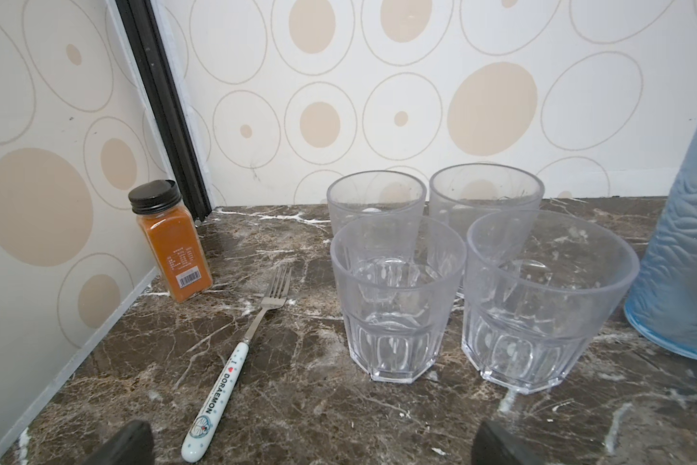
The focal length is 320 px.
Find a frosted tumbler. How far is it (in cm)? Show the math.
Position in the image: (403, 314)
Opposite edges: (338, 294), (452, 301)
Apparent span = √((452 - 338)² + (301 - 294)²) = 114 px
True span ≈ 7.0 cm
Depth = focal length · true span / apparent span = 320 · 7.0 / 114 = 19.6 cm
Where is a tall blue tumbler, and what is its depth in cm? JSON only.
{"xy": [695, 322], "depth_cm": 21.1}
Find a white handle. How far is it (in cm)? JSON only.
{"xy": [201, 432], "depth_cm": 20.6}
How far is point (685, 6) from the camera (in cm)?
34.0
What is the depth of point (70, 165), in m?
0.34
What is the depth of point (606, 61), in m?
0.37
